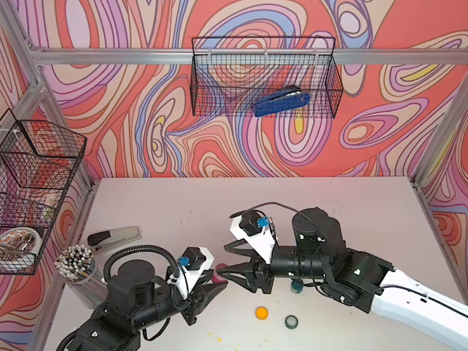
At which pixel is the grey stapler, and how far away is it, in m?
(123, 234), 1.058 m
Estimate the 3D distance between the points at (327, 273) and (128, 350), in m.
0.33
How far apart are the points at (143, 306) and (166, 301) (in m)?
0.05
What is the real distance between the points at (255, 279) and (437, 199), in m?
0.89
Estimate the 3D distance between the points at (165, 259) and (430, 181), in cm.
105.2
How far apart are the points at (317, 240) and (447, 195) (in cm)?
81.5
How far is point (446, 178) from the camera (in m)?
1.11
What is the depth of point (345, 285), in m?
0.52
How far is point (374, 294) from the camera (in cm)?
49.7
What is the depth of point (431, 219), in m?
1.18
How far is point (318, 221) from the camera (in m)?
0.53
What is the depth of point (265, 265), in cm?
58.6
